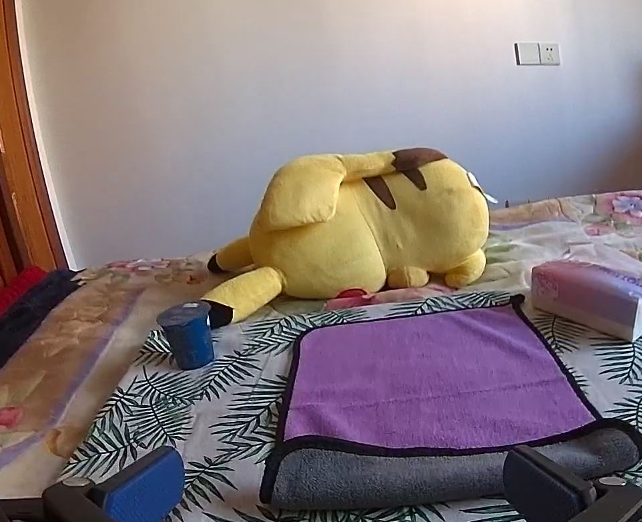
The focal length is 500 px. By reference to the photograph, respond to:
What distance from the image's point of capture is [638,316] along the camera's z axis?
0.458 m

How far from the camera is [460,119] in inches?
64.64

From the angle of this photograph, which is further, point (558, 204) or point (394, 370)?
point (558, 204)

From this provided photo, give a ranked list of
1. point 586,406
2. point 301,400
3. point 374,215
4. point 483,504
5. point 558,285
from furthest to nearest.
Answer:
point 374,215 → point 558,285 → point 301,400 → point 586,406 → point 483,504

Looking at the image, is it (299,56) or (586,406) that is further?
(299,56)

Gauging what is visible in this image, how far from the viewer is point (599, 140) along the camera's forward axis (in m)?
1.608

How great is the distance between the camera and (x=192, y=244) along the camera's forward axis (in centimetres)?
184.0

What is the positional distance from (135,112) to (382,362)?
1540 mm

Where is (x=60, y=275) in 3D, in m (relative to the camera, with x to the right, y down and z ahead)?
(-0.535, 0.013, 0.924)

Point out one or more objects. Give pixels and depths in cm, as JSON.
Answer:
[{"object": "yellow plush toy", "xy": [375, 233], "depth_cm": 74.2}, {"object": "blue cup", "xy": [189, 334], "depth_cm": 55.1}, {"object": "leaf-print cloth", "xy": [221, 407], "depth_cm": 47.8}, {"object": "tissue pack", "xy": [597, 297], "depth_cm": 49.6}, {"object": "purple towel", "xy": [428, 383], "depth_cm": 45.6}]

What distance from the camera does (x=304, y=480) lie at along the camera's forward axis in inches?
12.68

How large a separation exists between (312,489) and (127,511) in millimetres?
244

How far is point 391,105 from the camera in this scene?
164.4 centimetres

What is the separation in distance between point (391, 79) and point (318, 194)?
1.073 m

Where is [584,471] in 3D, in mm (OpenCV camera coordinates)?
(190, 146, 298)

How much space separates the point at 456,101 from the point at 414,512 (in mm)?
1559

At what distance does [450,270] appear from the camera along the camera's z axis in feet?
2.498

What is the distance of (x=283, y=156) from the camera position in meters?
1.721
